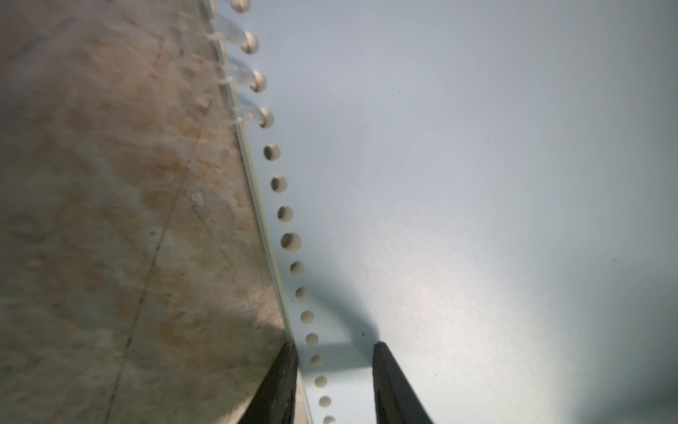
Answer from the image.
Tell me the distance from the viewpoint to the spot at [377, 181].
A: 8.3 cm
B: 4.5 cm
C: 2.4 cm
A
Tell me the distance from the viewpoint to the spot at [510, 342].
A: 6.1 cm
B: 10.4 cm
B
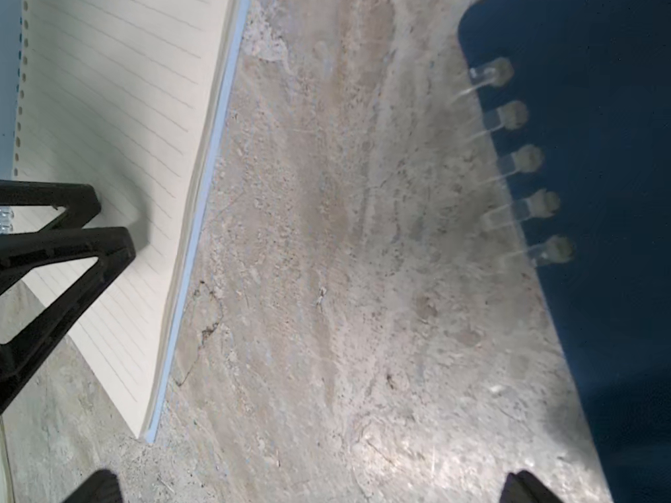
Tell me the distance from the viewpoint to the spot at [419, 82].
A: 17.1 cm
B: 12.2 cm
B
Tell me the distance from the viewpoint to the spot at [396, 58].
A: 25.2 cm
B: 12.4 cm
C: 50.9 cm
B
